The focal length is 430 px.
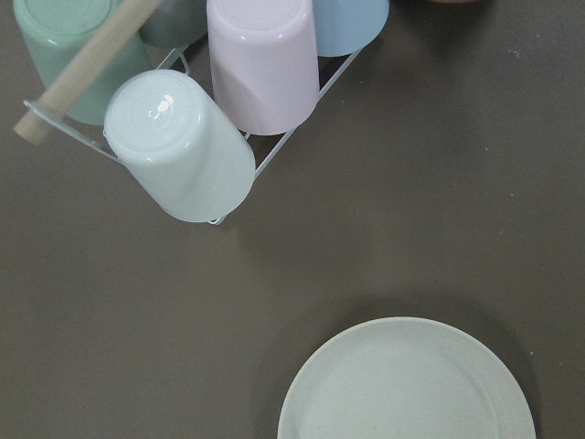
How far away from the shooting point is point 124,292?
1.235ft

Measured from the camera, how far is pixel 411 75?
1.250 feet

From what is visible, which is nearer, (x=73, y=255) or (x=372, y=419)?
(x=372, y=419)

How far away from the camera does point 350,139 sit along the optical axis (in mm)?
379

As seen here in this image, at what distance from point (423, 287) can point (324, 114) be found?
17.5 cm

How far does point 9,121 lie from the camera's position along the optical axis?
395 mm

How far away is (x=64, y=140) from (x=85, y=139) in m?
0.18

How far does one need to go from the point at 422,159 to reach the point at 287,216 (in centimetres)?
12.9

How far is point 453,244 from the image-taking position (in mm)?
367

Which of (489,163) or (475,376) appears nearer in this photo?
(475,376)

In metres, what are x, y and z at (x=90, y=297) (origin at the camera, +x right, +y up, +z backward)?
(-0.180, -0.067, -0.377)

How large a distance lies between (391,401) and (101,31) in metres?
0.34

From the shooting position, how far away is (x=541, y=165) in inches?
14.52

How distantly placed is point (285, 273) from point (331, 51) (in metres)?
0.18

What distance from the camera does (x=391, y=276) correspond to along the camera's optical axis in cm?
36.7

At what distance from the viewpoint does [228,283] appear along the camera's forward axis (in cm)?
37.3

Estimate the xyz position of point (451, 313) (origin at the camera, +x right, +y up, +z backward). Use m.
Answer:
(0.135, -0.078, -0.362)

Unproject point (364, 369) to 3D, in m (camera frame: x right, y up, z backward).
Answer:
(0.060, -0.124, -0.357)

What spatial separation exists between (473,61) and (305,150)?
16.9 centimetres

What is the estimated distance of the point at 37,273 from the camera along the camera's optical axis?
38.1cm
